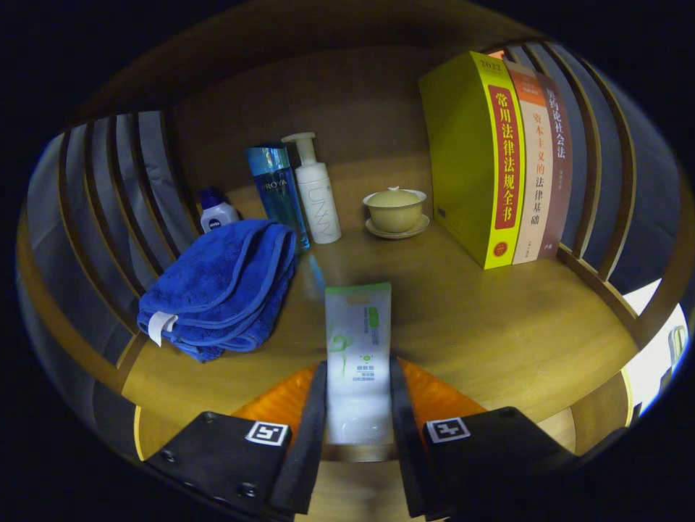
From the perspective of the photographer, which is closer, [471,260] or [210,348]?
[210,348]

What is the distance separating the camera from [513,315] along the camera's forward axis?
0.558 ft

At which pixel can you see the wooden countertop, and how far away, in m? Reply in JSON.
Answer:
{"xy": [512, 326], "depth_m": 0.160}

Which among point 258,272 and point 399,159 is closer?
point 258,272

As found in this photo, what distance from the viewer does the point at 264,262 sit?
21.9 cm

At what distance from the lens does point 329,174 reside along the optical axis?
0.345 meters

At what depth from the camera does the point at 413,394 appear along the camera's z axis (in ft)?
0.279

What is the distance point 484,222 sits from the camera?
0.219 metres

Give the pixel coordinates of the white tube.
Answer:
(358,341)

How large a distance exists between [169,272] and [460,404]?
0.294 metres

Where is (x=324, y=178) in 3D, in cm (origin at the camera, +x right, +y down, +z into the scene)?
(-3.3, -13.1, 31.1)

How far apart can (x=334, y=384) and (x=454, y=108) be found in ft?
1.027

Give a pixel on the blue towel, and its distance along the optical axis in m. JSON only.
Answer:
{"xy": [222, 290], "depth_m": 0.189}

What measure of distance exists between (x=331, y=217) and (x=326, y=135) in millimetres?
149

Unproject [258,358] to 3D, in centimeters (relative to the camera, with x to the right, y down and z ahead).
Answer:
(-8.0, 9.7, 18.2)

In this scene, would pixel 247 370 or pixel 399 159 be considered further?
pixel 399 159

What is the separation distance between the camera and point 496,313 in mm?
177

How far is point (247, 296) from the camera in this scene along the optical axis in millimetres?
192

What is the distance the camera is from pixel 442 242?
302 mm

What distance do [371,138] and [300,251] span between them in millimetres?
223
